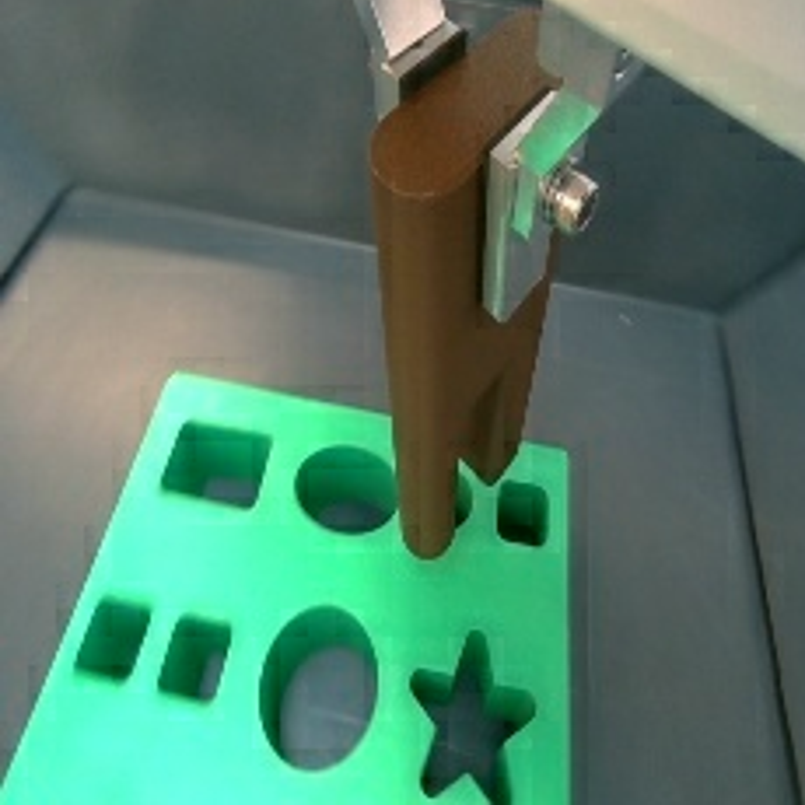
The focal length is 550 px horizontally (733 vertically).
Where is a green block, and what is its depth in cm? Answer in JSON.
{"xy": [218, 572], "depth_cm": 26.3}
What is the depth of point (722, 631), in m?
0.31
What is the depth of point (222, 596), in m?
0.26
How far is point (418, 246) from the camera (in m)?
0.12
